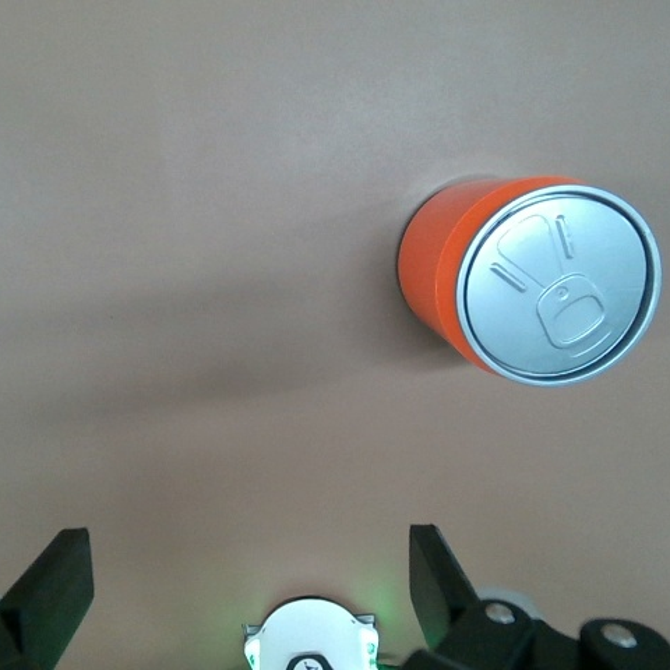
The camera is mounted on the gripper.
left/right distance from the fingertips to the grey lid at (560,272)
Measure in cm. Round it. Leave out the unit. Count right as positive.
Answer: +23
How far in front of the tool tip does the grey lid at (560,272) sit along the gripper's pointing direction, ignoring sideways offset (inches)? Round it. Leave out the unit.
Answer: 11
